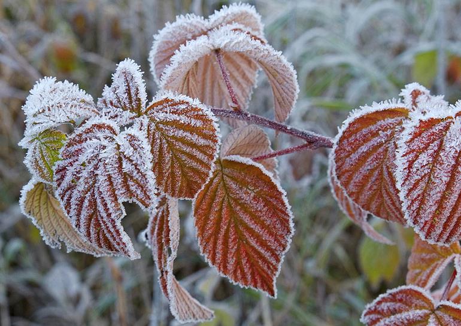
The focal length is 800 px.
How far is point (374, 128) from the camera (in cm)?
33.3
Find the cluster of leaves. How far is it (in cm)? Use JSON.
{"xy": [168, 157], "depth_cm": 31.8}
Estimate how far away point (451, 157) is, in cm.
29.9
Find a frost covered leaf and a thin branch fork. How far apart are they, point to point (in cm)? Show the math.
Frost covered leaf: at (244, 224), depth ≈ 33.8 cm
Thin branch fork: at (276, 127), depth ≈ 35.0 cm
Offset in the image plane ≈ 4.4 cm
Depth offset = 35.0 - 33.8 = 1.2 cm
Straight-line distance = √(offset in the image plane² + depth offset²) = √(4.4² + 1.2²) = 4.6 cm
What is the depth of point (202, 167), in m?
0.317
